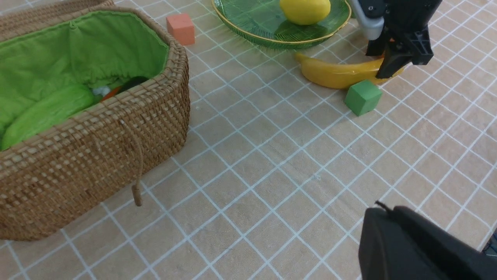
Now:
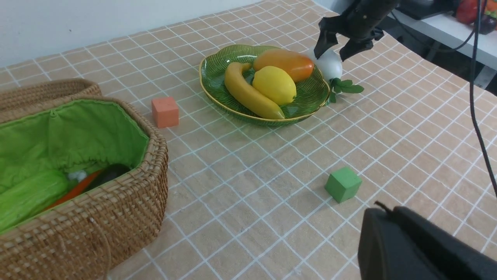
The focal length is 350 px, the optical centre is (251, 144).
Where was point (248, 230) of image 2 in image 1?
[269, 141]
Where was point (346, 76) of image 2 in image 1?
out of view
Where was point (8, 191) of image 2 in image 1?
[38, 103]
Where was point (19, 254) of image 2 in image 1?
[59, 152]
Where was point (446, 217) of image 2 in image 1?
[466, 128]
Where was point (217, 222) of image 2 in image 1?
[239, 134]
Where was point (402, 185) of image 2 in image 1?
[422, 98]
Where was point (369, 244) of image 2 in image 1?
on the gripper
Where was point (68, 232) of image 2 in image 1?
[101, 133]
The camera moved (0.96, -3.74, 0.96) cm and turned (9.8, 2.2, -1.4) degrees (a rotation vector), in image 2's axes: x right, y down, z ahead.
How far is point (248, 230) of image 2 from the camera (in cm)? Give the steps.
Match in image 1: (269, 141)
Lens distortion: small
Corrected for the turn = (269, 141) rotated by (-9.8, -2.2, 1.4) degrees = (255, 202)
Parallax in y = 202 - 230 = -28 px
Pixels from centre = 202 - 144 = 58 px
Depth = (focal length * move down - pixels from centre * move ahead) / parallax = (350 * (-3.74) - 58 * 0.96) / (-28) = (-1309 - 55.68) / (-28) = -1364.68 / (-28) = 48.7 cm
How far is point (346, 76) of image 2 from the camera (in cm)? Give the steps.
Match in image 1: out of view, so can't triangulate
Depth: about 84.0 cm
